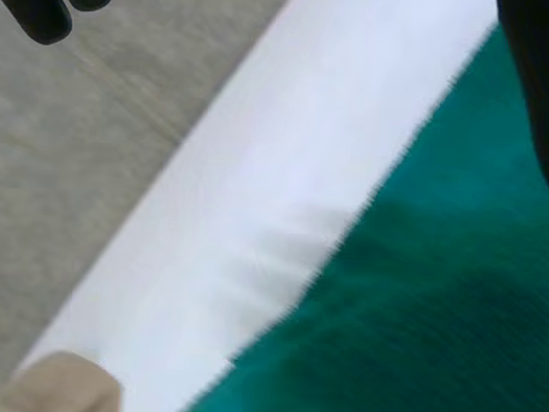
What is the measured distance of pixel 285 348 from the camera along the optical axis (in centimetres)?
21.9

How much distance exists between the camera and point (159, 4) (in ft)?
1.992

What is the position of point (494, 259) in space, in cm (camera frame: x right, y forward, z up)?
(7.4, 19.0, -1.8)

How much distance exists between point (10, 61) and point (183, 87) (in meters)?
0.185

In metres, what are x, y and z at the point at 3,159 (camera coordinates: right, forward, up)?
(-0.271, 0.542, 0.047)

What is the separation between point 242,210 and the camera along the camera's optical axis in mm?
416

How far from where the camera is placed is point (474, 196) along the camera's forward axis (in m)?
0.221

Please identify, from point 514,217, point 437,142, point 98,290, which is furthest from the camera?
point 98,290

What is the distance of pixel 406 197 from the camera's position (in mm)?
248

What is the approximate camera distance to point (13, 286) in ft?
1.833

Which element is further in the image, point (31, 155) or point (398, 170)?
point (31, 155)

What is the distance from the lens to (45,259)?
0.572 meters

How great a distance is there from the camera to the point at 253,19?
0.667 m

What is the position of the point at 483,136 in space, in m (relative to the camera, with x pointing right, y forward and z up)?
(0.089, 0.237, 0.030)

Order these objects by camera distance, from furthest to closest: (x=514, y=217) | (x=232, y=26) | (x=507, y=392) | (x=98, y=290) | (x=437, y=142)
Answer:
(x=232, y=26)
(x=98, y=290)
(x=437, y=142)
(x=514, y=217)
(x=507, y=392)

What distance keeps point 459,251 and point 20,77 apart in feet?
1.607

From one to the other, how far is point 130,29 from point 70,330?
322mm

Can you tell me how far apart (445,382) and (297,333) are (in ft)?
0.231

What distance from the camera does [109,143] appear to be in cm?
59.5

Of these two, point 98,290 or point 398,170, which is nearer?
point 398,170

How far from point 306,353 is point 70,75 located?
0.465 m

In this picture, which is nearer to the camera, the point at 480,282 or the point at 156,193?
the point at 480,282

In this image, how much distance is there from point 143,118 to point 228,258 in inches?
11.31
